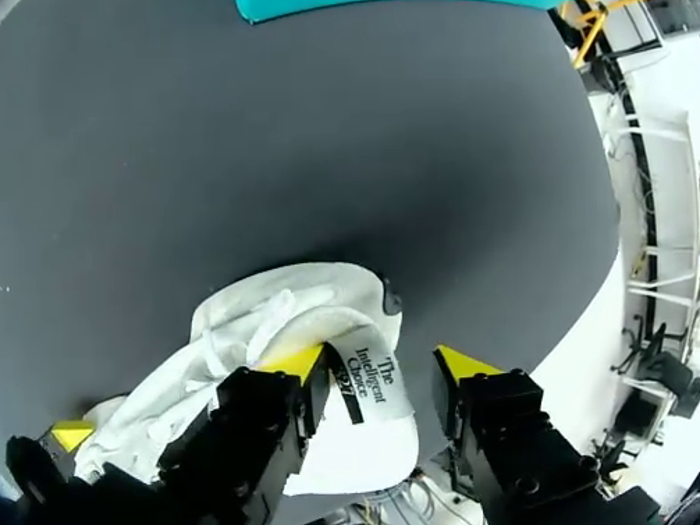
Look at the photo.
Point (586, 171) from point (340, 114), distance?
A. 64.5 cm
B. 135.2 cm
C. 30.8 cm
C. 30.8 cm
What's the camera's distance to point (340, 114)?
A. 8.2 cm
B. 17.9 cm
B. 17.9 cm
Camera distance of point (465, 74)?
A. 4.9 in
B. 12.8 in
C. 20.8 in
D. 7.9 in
D. 7.9 in
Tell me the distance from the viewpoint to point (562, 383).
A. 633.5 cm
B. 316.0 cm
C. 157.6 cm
C. 157.6 cm
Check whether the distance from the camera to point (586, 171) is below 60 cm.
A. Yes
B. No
A. Yes
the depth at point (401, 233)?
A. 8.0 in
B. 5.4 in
A. 8.0 in
